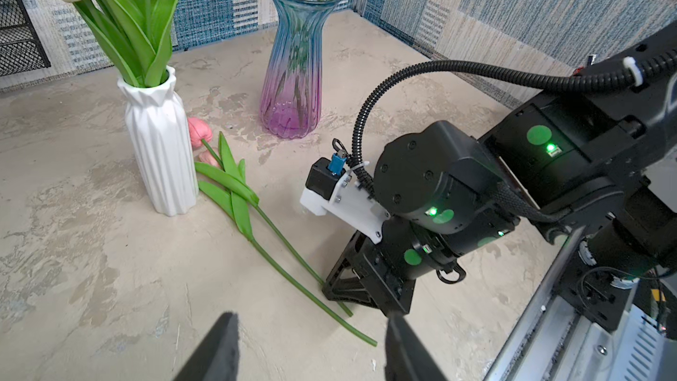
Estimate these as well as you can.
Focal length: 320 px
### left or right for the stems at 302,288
left

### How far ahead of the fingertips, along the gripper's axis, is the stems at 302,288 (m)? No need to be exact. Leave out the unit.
0.20

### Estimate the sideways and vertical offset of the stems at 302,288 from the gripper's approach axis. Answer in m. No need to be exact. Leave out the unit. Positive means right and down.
[-0.01, 0.22]

